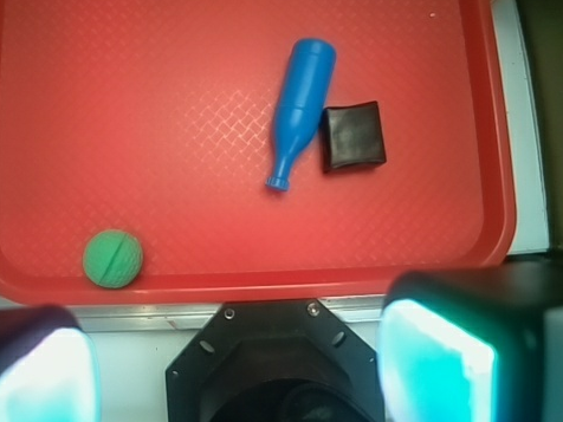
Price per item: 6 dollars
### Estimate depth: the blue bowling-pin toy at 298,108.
27.6 centimetres

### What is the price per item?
6 dollars

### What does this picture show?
A robot gripper is at the edge of a red tray that holds a blue bottle-shaped object, a dark block and a green ball.

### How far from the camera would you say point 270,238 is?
29.4 centimetres

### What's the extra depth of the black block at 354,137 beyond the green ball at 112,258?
4.6 centimetres

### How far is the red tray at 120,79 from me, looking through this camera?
28.6 centimetres

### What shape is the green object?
Round, like a ball

